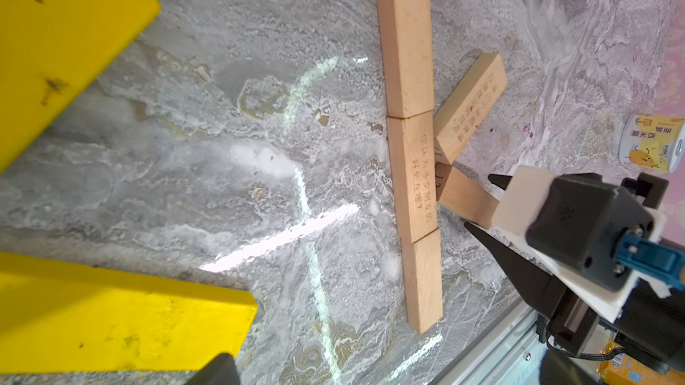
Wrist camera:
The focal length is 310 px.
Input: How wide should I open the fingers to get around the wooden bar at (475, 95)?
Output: 2.8cm
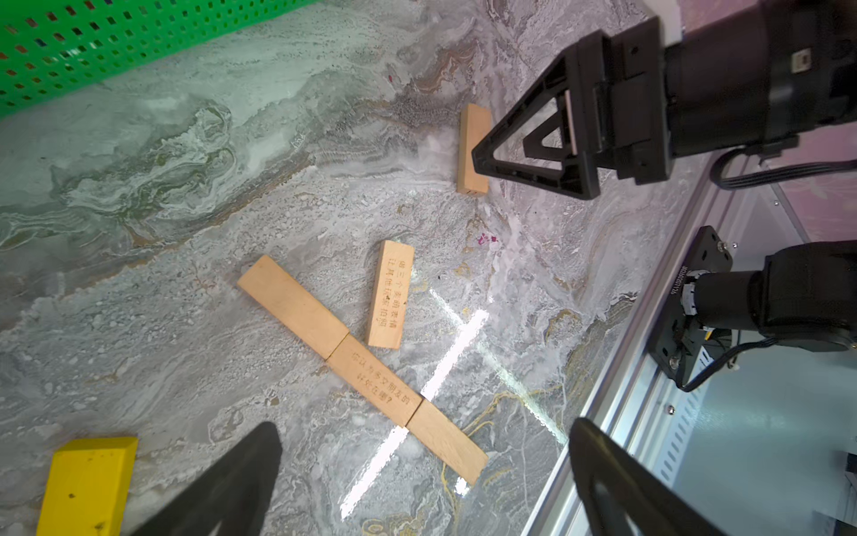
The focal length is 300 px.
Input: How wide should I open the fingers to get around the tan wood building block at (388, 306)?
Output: 2.6cm
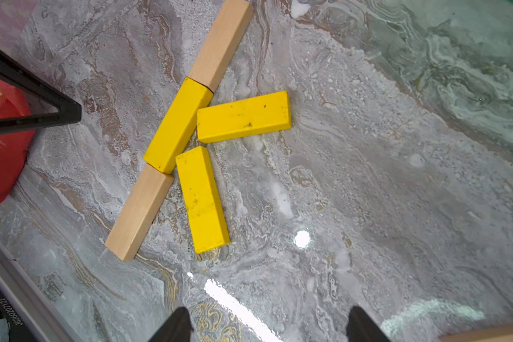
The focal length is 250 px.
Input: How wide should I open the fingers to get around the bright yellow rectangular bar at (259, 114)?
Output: 3.2cm
